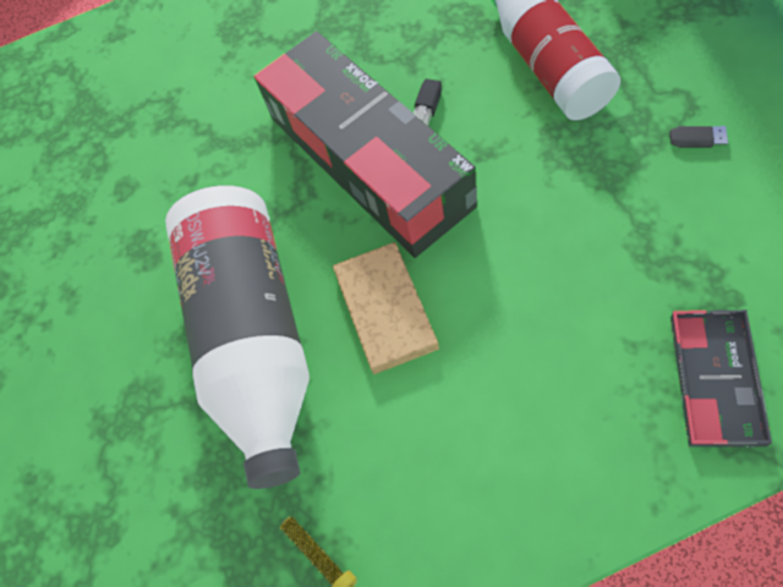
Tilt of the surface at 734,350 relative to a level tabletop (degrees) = 0
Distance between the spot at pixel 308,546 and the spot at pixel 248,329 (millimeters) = 128
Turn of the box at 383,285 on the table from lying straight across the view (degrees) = 70
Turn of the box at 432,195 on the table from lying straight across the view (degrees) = 50
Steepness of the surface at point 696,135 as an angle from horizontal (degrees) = 3
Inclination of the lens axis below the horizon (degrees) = 64
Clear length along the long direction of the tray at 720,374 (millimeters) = 78
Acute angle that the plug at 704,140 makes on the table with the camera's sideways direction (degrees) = 5
